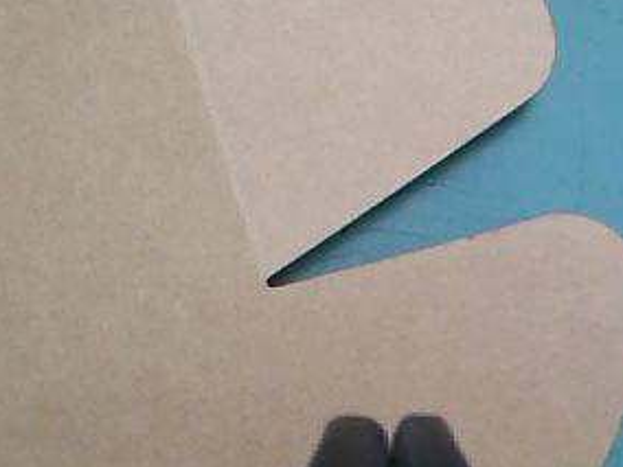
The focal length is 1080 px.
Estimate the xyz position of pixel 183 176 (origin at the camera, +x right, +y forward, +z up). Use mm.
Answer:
(-35, 301, 16)

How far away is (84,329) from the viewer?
11.58 inches

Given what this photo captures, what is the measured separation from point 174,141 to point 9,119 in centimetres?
4.4

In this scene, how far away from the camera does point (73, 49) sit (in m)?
0.298

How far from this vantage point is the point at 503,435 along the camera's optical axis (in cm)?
28.4

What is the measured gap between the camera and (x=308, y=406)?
28.8 centimetres

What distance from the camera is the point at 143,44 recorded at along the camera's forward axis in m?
0.302

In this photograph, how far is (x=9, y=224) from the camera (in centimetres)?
29.8

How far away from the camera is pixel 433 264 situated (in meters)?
0.294

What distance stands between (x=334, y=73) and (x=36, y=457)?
0.130 meters

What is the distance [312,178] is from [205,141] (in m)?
0.032

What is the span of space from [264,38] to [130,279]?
7.7 centimetres

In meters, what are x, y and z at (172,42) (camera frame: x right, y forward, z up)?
(-0.039, 0.304, 0.053)

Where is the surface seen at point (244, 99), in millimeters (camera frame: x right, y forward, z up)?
(-19, 303, 37)

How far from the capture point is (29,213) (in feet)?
0.980

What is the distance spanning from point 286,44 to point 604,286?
0.365 ft

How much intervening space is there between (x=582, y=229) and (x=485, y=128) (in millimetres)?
39

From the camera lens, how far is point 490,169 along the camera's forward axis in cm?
30.2
